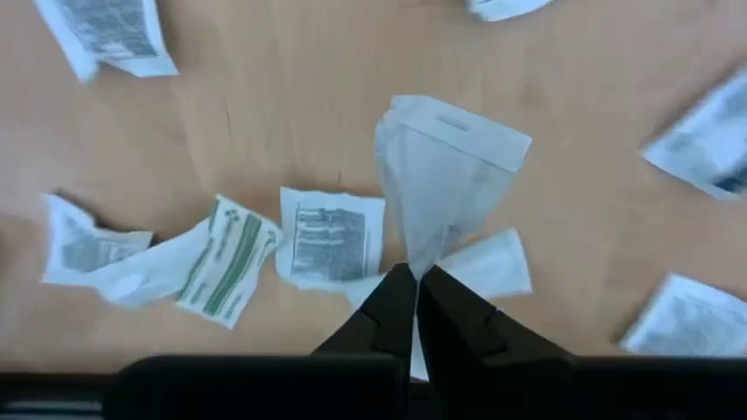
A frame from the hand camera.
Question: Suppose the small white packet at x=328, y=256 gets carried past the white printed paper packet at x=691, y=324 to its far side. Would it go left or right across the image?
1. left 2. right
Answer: 2.

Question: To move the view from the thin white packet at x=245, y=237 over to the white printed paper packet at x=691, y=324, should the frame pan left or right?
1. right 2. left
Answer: 1.

